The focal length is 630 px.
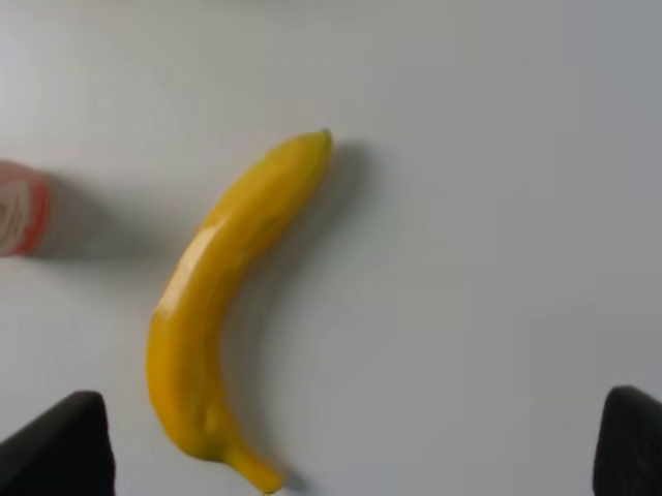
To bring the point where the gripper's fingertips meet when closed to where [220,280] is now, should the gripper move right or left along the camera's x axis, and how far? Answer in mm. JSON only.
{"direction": "left", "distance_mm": 59}

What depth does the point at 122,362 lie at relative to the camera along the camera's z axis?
348mm

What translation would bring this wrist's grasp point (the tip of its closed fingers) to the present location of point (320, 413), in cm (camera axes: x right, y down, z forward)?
(-1.0, 5.9, 22.0)

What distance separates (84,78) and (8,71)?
4.1 centimetres

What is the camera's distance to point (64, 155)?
350 mm

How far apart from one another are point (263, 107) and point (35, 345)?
0.181 m

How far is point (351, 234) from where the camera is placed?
1.112 ft

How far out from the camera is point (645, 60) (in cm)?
33.2

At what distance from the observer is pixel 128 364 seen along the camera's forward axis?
1.142 feet

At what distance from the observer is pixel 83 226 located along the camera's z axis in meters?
0.349

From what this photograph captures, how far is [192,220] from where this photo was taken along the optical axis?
1.133 feet

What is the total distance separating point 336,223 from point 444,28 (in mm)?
120

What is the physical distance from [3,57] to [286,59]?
15.5cm

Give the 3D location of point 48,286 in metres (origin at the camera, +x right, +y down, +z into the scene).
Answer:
(-0.157, 0.020, 0.350)

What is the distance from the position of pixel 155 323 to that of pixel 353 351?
0.339 feet

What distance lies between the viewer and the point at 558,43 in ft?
1.102

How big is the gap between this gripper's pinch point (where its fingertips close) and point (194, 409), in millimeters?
206

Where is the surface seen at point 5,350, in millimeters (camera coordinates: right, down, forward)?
(-182, 56, 353)

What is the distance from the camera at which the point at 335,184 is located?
0.340 metres

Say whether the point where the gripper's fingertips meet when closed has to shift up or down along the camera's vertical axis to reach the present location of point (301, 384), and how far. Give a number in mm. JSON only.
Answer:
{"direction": "down", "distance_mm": 43}

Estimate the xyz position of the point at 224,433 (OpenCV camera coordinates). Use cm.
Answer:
(-5.4, 9.2, 31.7)

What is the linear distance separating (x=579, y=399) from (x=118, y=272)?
0.254m
